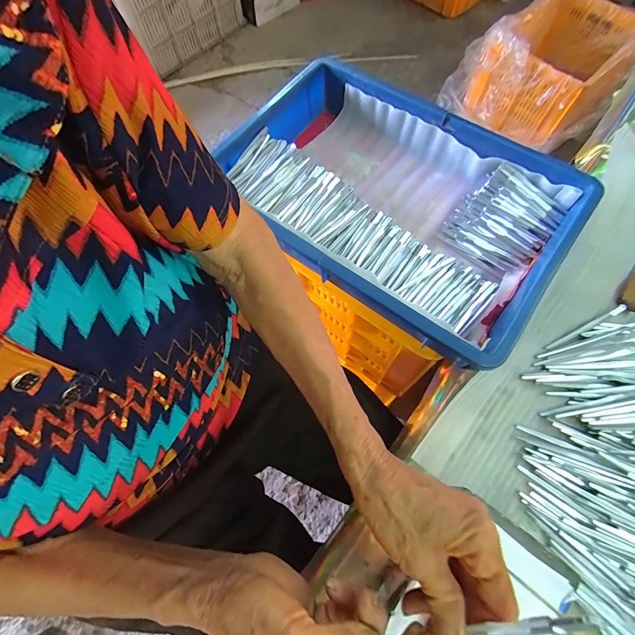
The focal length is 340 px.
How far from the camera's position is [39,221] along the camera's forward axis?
16.5cm

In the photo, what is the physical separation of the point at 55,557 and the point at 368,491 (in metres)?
0.215

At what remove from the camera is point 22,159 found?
0.132 meters

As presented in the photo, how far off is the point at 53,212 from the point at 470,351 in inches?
13.15

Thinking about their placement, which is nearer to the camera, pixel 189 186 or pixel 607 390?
pixel 189 186

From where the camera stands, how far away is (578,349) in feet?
1.220

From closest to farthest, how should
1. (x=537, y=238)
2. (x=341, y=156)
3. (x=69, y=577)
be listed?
(x=69, y=577) → (x=537, y=238) → (x=341, y=156)

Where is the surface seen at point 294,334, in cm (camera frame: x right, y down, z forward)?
(-1.7, 1.3, 25.6)

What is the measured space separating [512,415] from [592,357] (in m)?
0.110

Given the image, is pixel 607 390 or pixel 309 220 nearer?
pixel 607 390

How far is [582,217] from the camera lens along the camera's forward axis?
0.397 m

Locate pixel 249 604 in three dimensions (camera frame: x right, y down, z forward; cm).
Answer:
(-3.7, 15.7, 18.6)

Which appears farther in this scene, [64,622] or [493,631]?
[64,622]

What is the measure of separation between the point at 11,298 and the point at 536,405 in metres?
0.437

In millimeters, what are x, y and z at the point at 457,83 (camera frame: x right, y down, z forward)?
(671, -1116, 1621)

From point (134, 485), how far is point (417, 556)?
0.209m

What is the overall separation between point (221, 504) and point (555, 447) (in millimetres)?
339

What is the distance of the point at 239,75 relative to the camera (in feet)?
5.206

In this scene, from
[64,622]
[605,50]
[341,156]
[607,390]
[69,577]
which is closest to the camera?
[69,577]

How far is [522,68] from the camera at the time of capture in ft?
3.714

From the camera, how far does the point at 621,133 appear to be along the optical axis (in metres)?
0.471

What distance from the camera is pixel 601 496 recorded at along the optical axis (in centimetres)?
31.4

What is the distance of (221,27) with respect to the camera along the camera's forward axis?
1.872 metres
